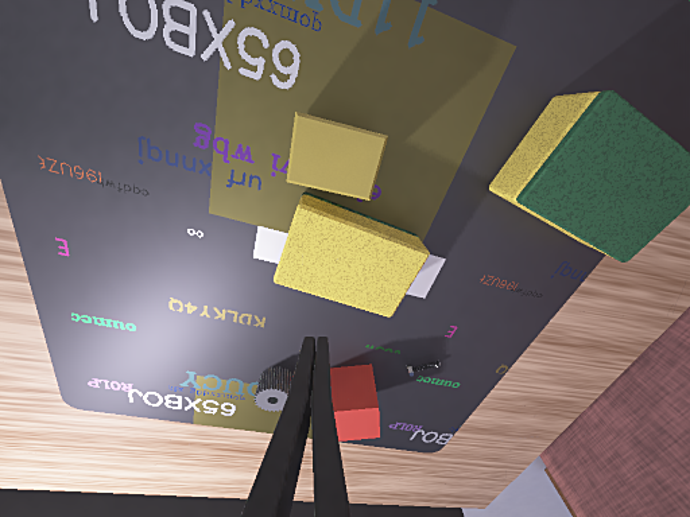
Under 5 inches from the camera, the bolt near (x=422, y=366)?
nope
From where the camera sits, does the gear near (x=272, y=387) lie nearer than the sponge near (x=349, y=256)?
nope
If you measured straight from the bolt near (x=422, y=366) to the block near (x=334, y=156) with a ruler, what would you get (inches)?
About 8.6 inches.
